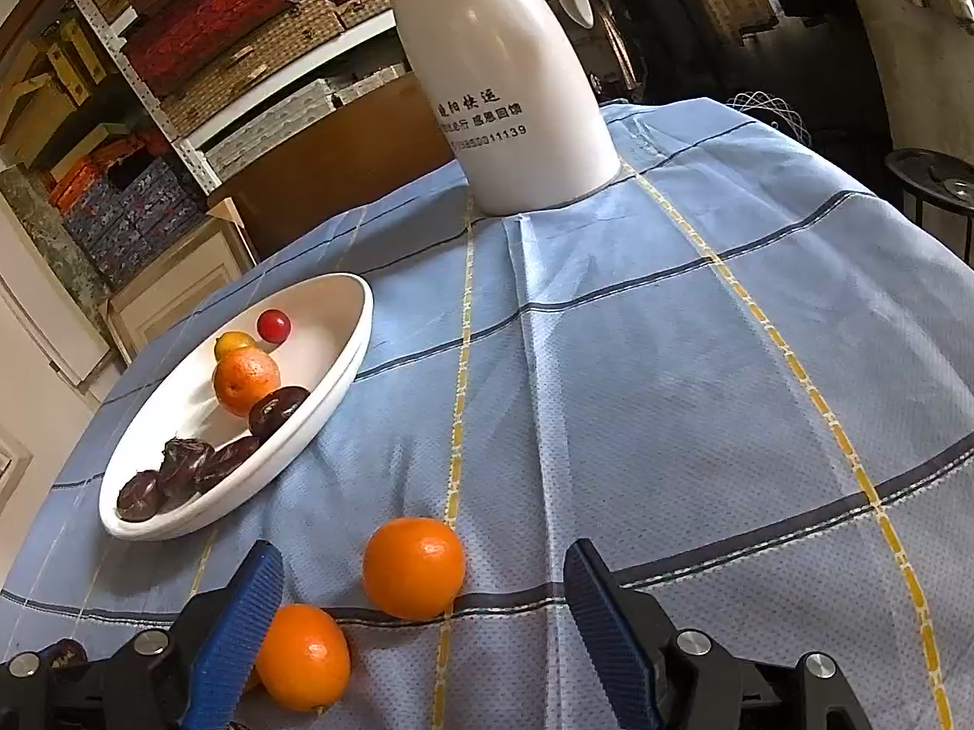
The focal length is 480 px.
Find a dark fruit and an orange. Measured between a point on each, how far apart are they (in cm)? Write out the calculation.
Dark fruit: at (268, 414), depth ≈ 26.5 cm
Orange: at (415, 558), depth ≈ 15.3 cm
Offset in the image plane ≈ 10.0 cm
Depth offset = 26.5 - 15.3 = 11.2 cm
Total distance = sqrt(offset in the image plane^2 + depth offset^2) = sqrt(10.0^2 + 11.2^2) = 15.0 cm
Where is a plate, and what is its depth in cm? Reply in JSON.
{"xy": [320, 354], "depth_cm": 34.4}
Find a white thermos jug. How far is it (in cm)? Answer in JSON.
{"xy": [497, 67], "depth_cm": 28.5}
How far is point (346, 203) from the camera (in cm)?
114.0
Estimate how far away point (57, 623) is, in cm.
28.8
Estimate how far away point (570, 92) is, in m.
0.298
